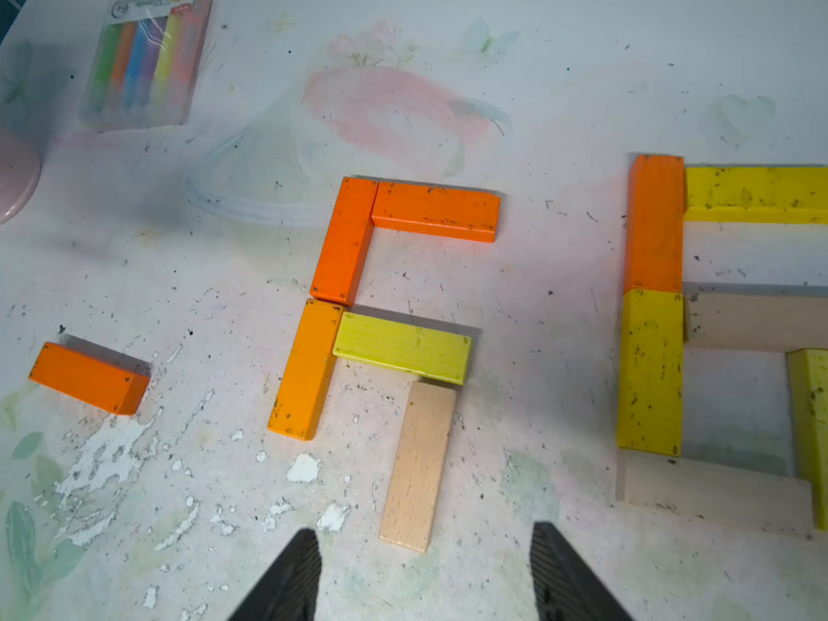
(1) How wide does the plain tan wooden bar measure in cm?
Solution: 3.0 cm.
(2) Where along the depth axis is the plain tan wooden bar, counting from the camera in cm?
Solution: 22.4 cm.
